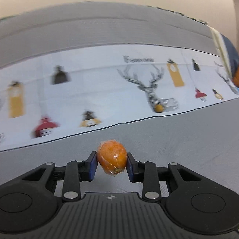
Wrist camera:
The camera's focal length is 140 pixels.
the point at x=111, y=105 to the point at x=65, y=154 depth separation: 15.5 cm
the point at x=131, y=173 to the point at x=50, y=186 depth separation: 3.2 cm
the point at x=4, y=142 to the point at x=184, y=172 depth separation: 22.5 cm
the point at x=80, y=77 distance from lens: 42.4 cm
